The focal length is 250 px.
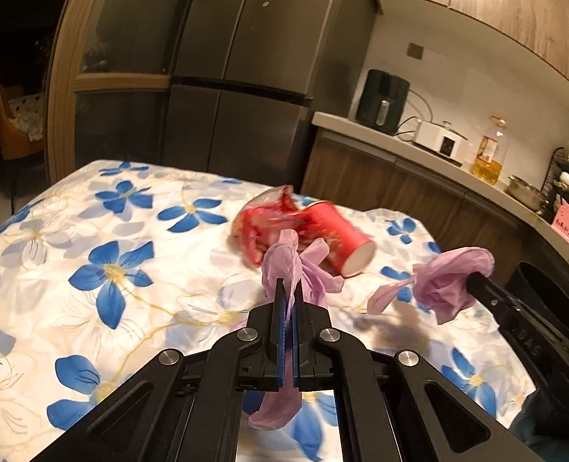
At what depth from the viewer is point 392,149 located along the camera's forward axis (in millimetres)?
796

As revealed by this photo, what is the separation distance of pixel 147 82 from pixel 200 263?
1131 millimetres

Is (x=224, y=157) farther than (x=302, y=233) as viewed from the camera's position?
Yes

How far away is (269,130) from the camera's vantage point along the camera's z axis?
849 millimetres

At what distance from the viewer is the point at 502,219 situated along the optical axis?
68.3 centimetres

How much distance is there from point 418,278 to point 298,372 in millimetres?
158

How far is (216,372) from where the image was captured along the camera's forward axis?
62 mm

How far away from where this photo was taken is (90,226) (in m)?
0.235

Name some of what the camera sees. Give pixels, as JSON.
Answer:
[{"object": "tablecloth", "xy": [66, 226]}]

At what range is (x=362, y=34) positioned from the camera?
3.061 ft

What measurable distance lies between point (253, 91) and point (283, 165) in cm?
30.6

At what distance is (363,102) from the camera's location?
105.0 cm

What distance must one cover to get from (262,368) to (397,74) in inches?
59.92

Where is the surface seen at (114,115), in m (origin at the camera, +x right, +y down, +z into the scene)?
(-0.787, -0.521, 0.867)

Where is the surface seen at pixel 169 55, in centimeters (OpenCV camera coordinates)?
(-59.5, -88.5, 94.5)

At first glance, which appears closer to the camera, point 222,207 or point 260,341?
point 260,341

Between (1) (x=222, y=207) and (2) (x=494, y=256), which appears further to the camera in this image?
(2) (x=494, y=256)

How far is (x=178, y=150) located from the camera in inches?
42.62
